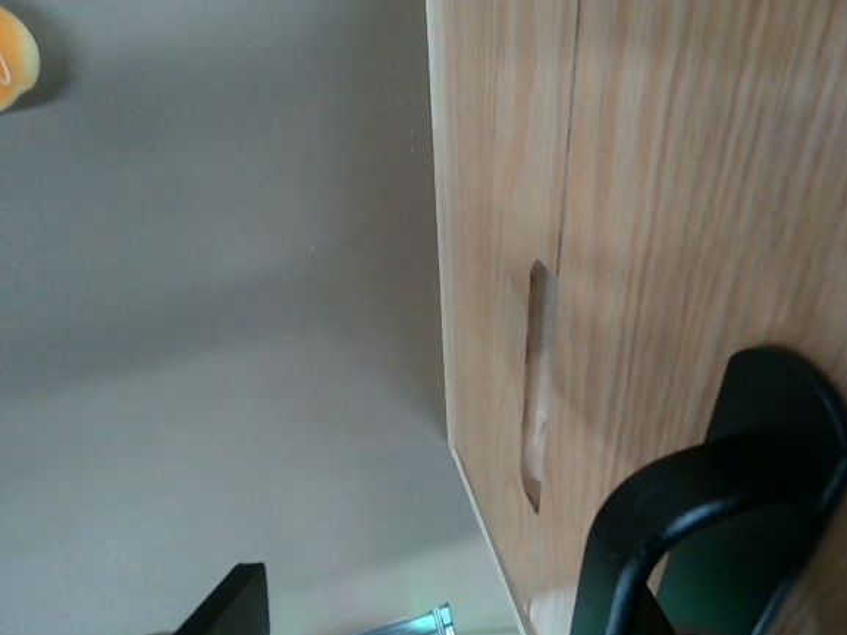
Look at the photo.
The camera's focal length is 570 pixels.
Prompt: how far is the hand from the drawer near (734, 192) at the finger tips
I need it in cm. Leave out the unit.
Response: 11.8

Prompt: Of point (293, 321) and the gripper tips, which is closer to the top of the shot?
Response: point (293, 321)

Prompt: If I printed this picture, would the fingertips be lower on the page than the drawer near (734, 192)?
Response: yes

